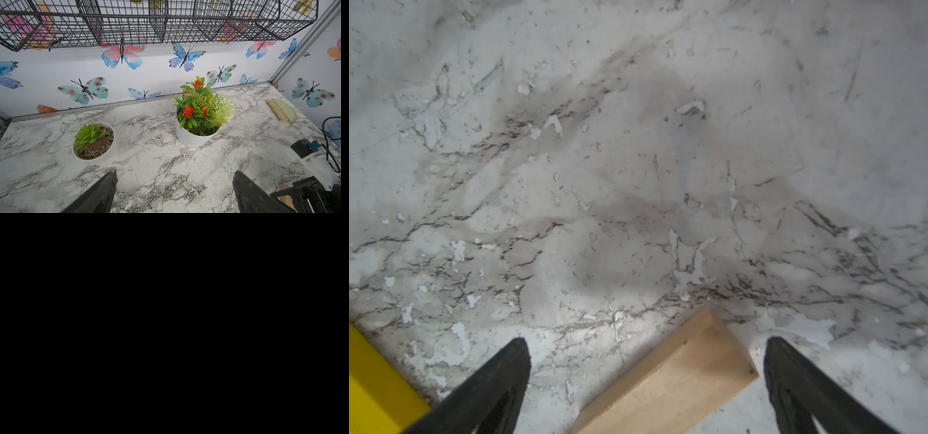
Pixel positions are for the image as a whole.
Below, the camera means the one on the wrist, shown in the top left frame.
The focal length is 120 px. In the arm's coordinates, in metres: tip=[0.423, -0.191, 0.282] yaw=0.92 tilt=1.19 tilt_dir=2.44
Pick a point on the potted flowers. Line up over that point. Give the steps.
Potted flowers: at (199, 118)
Going straight down, the gripper lands at: (158, 206)
Offset right in the picture ≈ 0.078 m
Offset up in the picture ≈ 0.146 m
Picture right, in the arm's axes = (cos(yaw), sin(yaw)) = (cos(0.92), sin(0.92)) = (0.606, 0.796)
Picture up, in the arm's axes = (-sin(yaw), cos(yaw)) = (-0.796, 0.606)
Move = offset right × picture right + offset up × picture up = 0.078 × (0.606, 0.796) + 0.146 × (-0.796, 0.606) = (-0.069, 0.151) m
Target = tip + move = (0.423, -0.191) + (-0.069, 0.151) = (0.354, -0.040) m
Length of the move = √((-0.069)² + 0.151²) = 0.166 m
Lined up already (within 0.02 m)? 0.166 ≥ 0.02, so no
